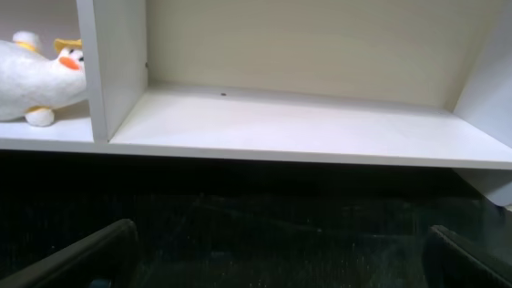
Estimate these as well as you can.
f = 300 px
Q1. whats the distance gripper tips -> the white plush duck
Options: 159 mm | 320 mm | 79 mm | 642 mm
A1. 320 mm

